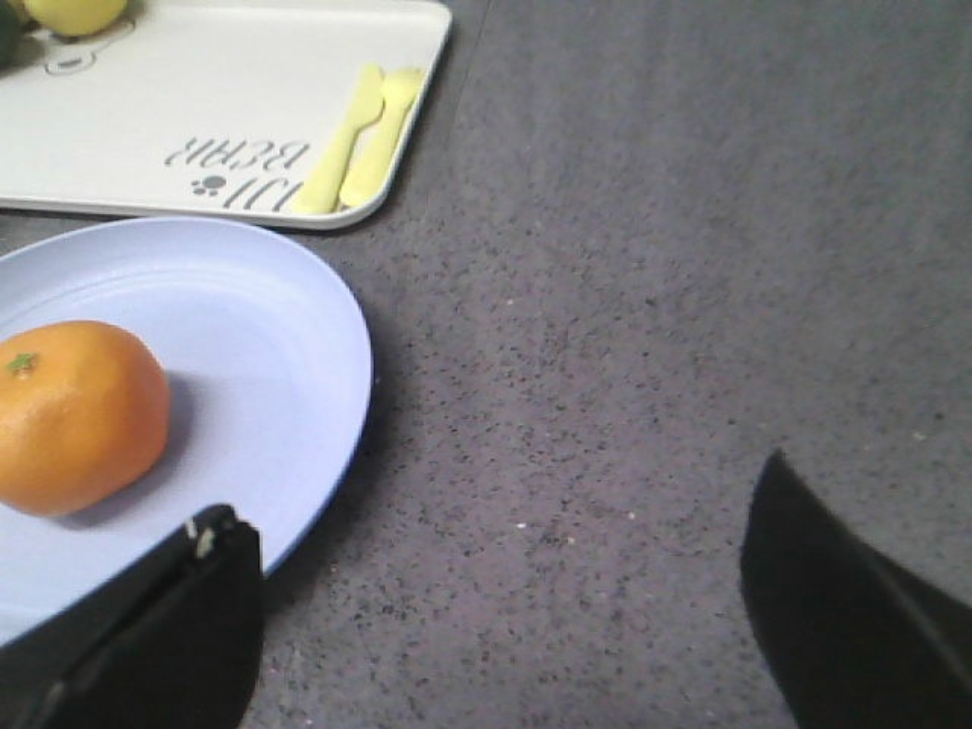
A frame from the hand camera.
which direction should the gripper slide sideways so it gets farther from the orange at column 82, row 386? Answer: right
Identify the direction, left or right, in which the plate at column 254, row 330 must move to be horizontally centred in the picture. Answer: right
